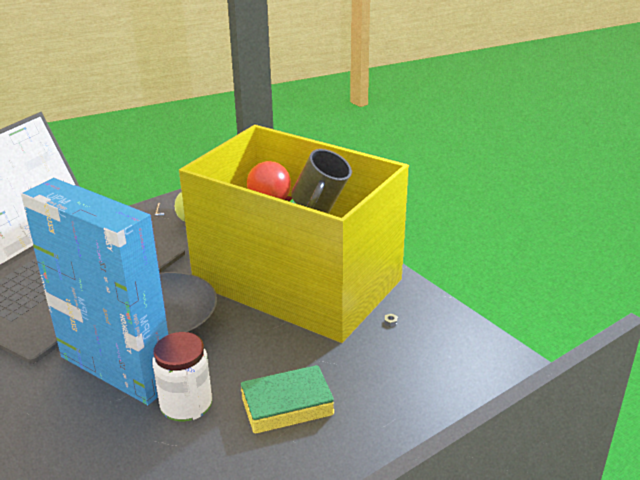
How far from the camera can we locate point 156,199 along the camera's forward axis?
157.8cm

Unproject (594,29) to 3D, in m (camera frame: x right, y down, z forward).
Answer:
(1.593, -1.222, 4.473)

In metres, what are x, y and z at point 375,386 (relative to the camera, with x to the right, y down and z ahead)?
(0.080, 0.211, 1.108)

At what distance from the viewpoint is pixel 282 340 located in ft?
3.925

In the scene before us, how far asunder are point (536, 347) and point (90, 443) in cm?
141.0

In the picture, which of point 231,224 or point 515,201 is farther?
point 515,201

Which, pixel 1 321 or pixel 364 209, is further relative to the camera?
pixel 1 321

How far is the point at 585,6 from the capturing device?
436.3 centimetres

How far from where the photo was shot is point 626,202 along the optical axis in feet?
9.101

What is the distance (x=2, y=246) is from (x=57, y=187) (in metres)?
0.395

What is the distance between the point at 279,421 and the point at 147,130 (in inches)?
99.26

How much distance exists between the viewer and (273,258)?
46.63 inches

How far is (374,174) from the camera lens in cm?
125.1

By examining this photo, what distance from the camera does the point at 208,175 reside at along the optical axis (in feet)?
4.162

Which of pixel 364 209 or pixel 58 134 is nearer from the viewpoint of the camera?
pixel 364 209

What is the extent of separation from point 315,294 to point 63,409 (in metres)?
0.395

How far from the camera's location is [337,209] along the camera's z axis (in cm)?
133.0
